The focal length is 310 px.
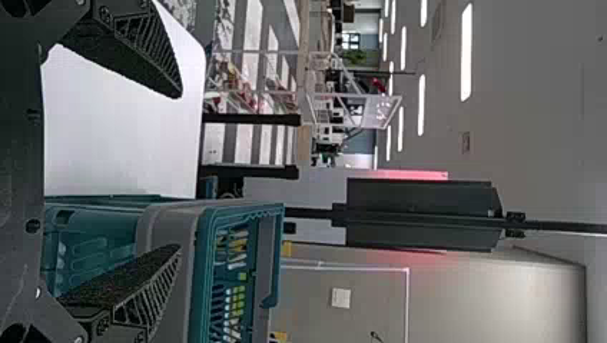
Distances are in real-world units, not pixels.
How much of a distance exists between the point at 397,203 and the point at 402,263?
863 mm

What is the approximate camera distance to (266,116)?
5.856 feet

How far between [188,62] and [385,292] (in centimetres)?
198.5

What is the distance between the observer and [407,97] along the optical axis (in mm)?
5747

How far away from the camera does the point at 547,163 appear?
2419mm

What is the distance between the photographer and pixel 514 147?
2.87 m

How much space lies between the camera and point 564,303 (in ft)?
6.46

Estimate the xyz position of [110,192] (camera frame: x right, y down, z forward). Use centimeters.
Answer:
(-28.4, 3.3, 45.5)

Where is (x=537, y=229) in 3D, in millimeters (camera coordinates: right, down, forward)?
(1009, 256, 1324)

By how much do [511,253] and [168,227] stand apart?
2.73m

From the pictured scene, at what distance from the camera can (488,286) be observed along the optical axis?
80.27 inches

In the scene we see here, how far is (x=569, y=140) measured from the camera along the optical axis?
222.6 centimetres

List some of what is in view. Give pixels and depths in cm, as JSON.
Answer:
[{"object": "crate", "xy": [205, 286], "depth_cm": 23.9}]

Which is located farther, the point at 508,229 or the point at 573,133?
the point at 573,133

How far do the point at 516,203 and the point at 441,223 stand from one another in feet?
6.12

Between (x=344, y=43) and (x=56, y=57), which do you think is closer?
(x=56, y=57)

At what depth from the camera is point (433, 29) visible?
5.38 meters

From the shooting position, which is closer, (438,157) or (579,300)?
(579,300)
